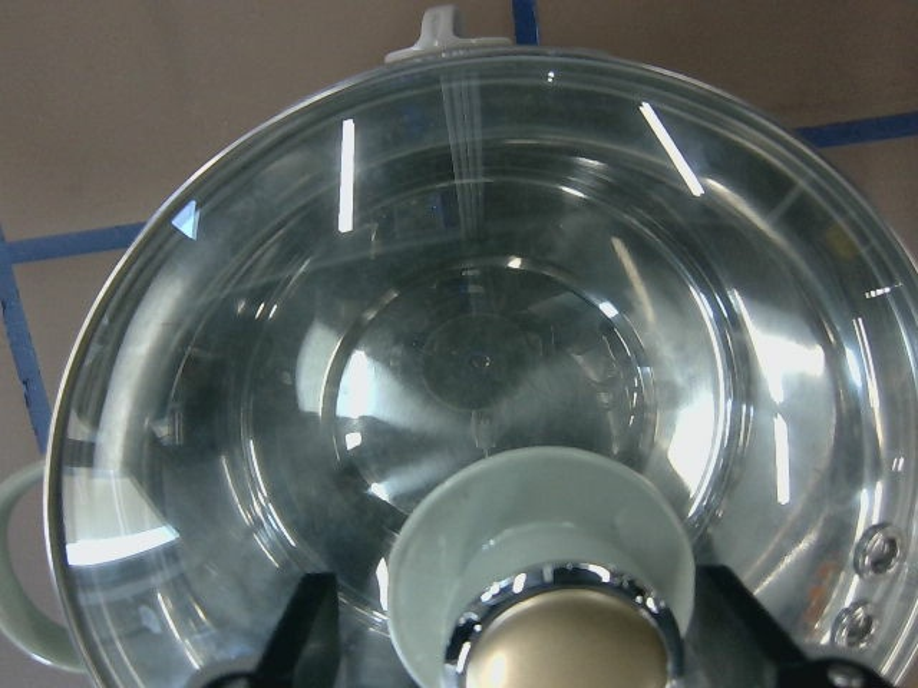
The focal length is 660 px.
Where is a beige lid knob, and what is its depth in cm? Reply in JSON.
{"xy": [575, 637], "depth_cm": 11.7}
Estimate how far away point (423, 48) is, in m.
0.18
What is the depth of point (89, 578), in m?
0.17
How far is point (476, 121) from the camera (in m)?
0.17
